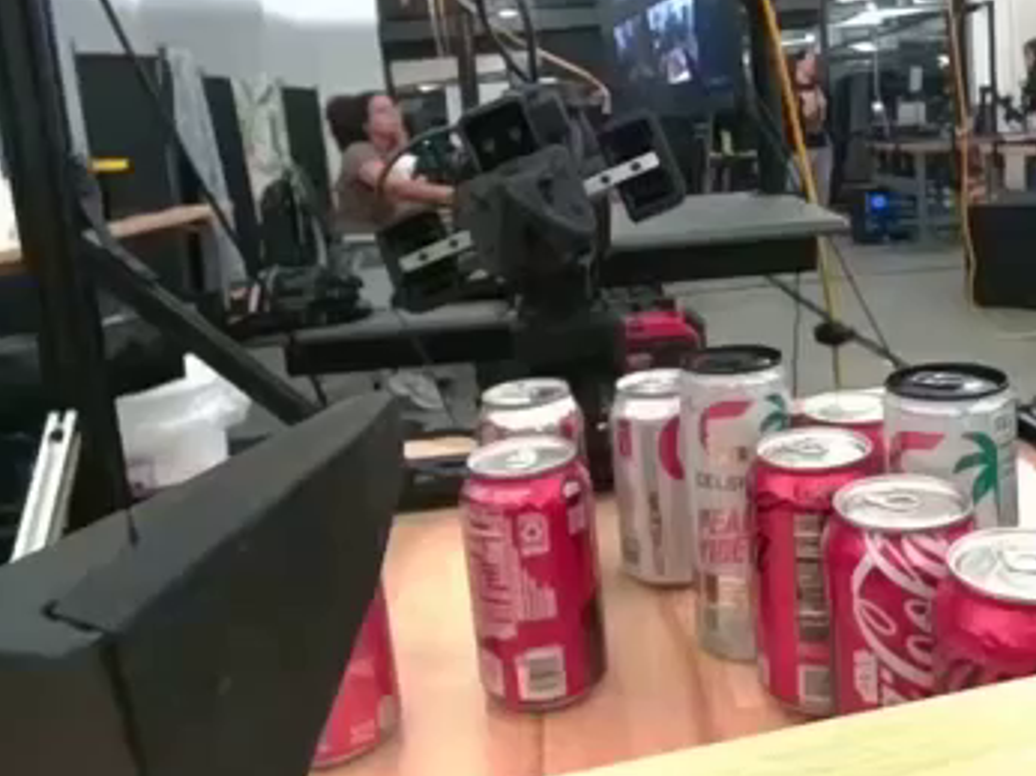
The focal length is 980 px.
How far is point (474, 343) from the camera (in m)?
1.19
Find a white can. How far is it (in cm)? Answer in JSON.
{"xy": [950, 399], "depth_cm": 41.5}
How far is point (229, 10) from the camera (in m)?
4.92
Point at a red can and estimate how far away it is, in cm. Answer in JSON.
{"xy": [1031, 615], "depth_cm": 31.4}
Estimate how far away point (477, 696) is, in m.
0.49
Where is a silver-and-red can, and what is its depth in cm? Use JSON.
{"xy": [645, 414], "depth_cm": 57.2}
